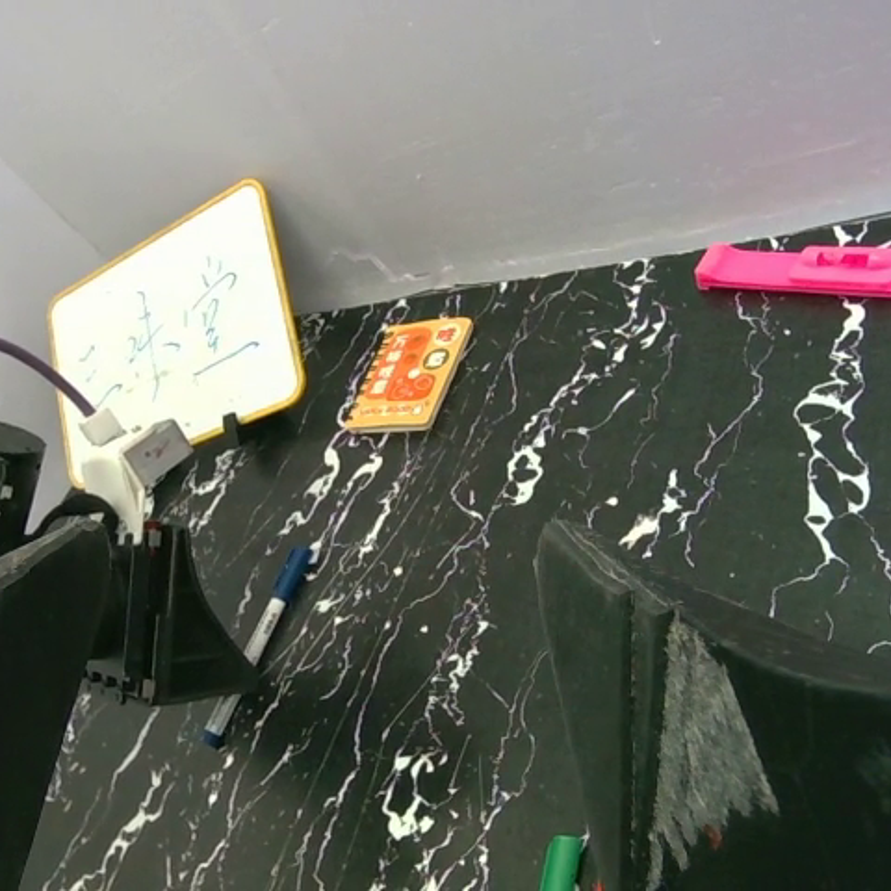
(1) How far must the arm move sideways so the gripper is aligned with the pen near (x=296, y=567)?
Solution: Looks like 3.3 cm left.
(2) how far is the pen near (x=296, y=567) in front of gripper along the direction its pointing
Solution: Close to 17.5 cm.
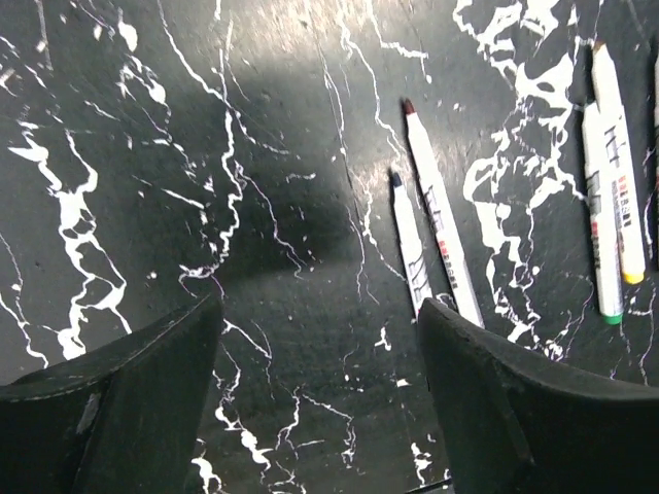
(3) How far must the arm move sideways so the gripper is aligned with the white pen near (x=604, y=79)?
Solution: Looks like 12.7 cm right.
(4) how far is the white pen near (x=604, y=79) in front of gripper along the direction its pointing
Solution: Close to 9.2 cm.
